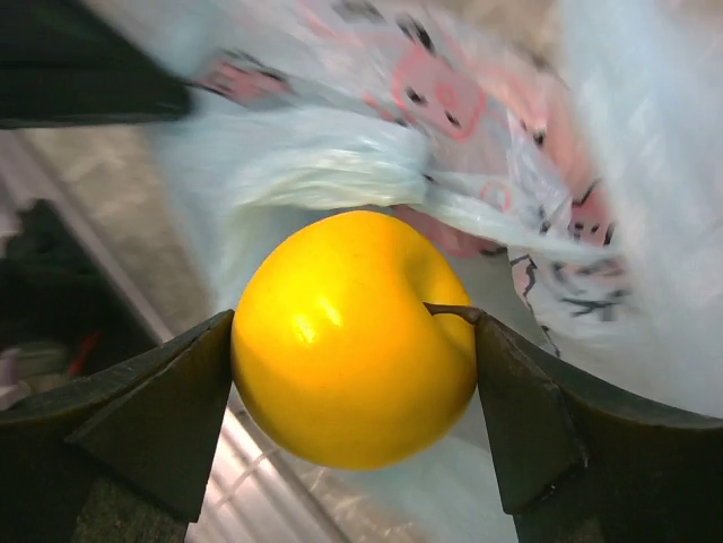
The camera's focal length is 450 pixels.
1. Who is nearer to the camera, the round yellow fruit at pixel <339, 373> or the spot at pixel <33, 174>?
It looks like the round yellow fruit at pixel <339, 373> is nearer.
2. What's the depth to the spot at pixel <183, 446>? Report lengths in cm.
The depth is 10.6 cm.
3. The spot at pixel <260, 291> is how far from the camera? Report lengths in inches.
That's 5.3 in.
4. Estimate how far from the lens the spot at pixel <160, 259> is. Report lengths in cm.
Around 35.5 cm.
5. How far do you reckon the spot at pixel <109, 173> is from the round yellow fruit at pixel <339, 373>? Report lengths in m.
Looks like 0.354 m.
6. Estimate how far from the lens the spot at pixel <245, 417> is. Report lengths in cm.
Around 32.1 cm.
